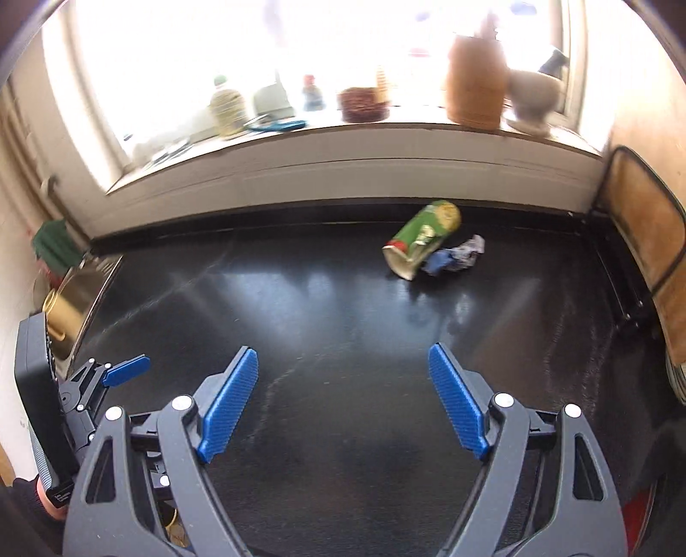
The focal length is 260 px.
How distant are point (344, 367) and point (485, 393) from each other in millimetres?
236

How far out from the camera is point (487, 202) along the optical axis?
38.7cm

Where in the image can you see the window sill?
[334,122]

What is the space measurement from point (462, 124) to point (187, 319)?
20.57 inches

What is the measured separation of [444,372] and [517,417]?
0.138 feet

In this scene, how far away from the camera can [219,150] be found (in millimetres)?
378

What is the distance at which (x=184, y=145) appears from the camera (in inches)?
16.34

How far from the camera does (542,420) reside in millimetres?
63

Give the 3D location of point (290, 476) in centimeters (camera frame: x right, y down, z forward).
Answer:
(-5.9, 21.5, 22.4)

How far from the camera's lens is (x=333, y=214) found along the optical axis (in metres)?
0.450

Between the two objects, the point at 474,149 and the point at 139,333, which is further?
the point at 139,333

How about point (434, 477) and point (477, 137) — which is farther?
point (477, 137)

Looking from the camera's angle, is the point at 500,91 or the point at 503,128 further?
the point at 503,128

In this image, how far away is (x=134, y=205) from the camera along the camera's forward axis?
1.602 ft

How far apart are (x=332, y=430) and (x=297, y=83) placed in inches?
18.53

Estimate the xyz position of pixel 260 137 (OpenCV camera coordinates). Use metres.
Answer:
(-0.135, -0.229, 0.361)

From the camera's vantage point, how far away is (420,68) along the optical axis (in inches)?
11.10

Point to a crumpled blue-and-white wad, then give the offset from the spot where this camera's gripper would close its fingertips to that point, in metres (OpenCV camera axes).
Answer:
[454,256], offset (0.147, -0.068, 0.204)

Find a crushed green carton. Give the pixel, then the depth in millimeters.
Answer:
(418, 238), 348 millimeters

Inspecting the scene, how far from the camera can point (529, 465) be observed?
18.2 centimetres
